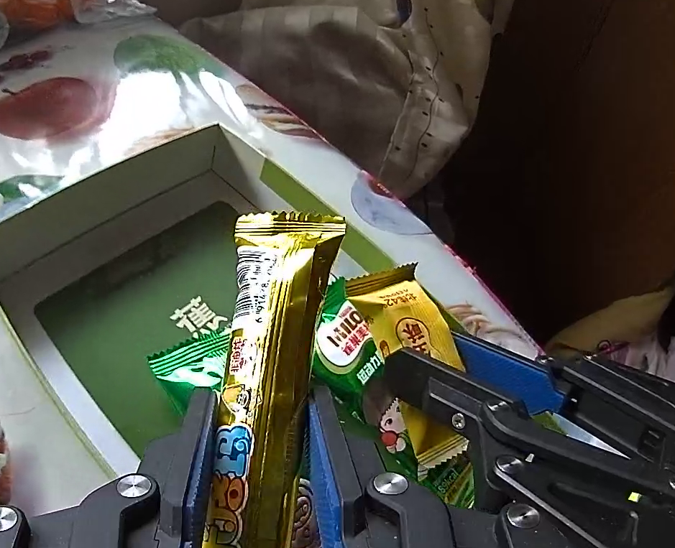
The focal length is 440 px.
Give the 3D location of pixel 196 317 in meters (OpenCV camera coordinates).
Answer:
(-0.063, 0.019, 0.192)

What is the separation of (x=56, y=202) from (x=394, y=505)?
0.593 feet

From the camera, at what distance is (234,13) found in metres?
0.54

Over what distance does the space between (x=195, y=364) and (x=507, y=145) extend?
797 millimetres

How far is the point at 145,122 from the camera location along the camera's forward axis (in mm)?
264

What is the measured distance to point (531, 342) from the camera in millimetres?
262

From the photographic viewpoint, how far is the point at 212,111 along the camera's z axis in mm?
289

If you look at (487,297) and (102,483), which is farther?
(487,297)

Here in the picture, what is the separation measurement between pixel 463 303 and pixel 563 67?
2.296 feet

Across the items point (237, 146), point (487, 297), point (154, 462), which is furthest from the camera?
point (487, 297)

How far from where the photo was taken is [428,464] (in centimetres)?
15.0

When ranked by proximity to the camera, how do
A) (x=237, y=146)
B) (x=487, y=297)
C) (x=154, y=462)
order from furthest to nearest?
(x=487, y=297)
(x=237, y=146)
(x=154, y=462)

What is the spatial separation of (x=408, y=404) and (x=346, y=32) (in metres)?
0.51

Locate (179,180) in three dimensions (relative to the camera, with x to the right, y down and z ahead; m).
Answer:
(-0.087, -0.053, 0.233)

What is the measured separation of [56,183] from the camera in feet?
0.69

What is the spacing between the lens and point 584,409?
143 millimetres

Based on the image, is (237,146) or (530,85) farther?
(530,85)

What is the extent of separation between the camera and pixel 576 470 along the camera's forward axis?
0.310ft

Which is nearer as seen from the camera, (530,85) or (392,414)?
(392,414)

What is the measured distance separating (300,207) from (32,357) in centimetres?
14.6

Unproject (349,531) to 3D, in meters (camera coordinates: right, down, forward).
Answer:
(0.004, 0.047, 0.071)

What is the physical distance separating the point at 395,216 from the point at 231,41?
16.10 inches

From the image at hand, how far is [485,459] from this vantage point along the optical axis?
10.3cm
